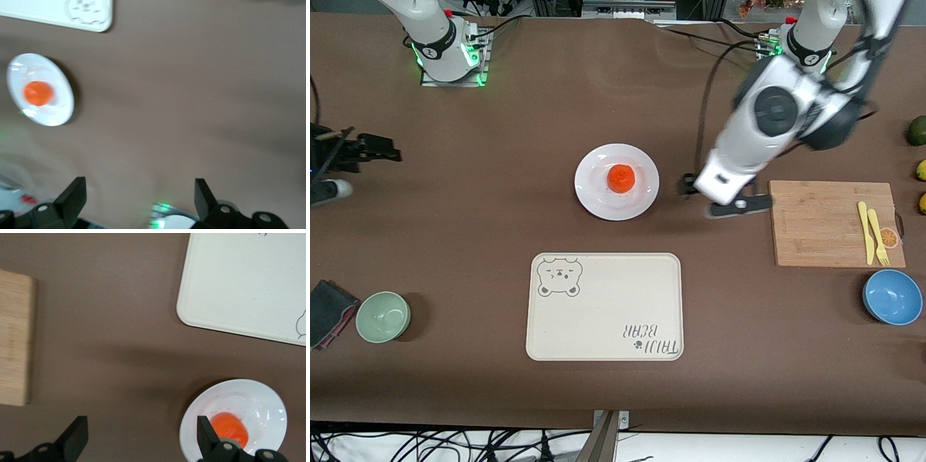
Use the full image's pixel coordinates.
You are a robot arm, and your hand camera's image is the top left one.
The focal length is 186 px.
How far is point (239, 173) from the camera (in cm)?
50.4
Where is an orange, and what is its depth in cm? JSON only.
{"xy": [37, 93], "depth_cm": 52.2}
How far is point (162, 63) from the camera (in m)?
0.447
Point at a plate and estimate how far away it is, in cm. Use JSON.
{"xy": [58, 110], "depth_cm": 58.1}
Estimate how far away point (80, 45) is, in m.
0.489
